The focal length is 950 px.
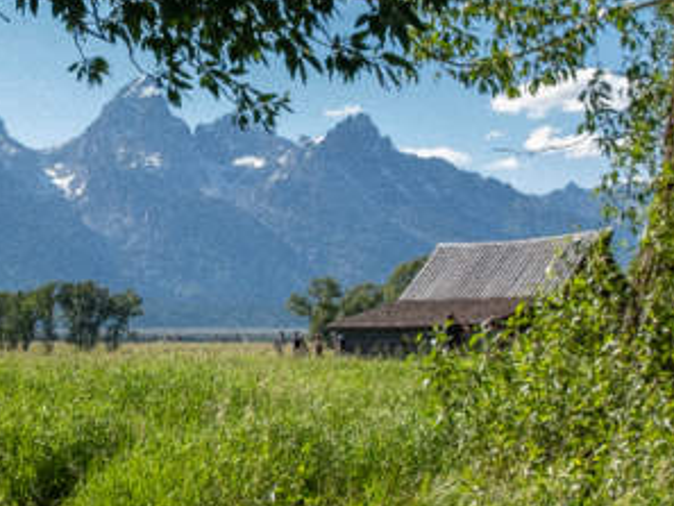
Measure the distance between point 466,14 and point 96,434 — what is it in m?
5.49

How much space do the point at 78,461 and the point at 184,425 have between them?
5.27ft

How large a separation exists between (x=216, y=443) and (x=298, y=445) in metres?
0.74

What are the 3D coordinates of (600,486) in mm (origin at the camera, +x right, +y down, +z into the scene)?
(1570, 1417, 6370)

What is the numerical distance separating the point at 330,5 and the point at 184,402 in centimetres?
893

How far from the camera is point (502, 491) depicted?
6.92m

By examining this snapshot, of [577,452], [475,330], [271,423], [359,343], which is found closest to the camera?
[577,452]

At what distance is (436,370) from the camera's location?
307 inches

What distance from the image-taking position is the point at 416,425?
10.1m

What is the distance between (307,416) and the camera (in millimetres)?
10517

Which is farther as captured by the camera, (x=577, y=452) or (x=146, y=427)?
(x=146, y=427)

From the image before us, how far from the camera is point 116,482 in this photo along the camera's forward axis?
25.7 ft

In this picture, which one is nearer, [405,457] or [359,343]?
[405,457]

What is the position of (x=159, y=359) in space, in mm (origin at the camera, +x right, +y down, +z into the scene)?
(-3719, 2221, 19734)

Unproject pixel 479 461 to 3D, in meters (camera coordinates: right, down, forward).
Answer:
(1.00, 1.51, 7.39)

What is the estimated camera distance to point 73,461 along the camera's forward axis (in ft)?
29.9

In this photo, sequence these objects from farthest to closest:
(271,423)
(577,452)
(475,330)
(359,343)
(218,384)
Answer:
(359,343)
(218,384)
(271,423)
(475,330)
(577,452)

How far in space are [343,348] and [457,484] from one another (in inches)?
2032

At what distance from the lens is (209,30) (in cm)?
411

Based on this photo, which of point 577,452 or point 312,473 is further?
point 312,473

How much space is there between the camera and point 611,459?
243 inches

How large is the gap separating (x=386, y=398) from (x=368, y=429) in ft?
13.0

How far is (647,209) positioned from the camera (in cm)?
731
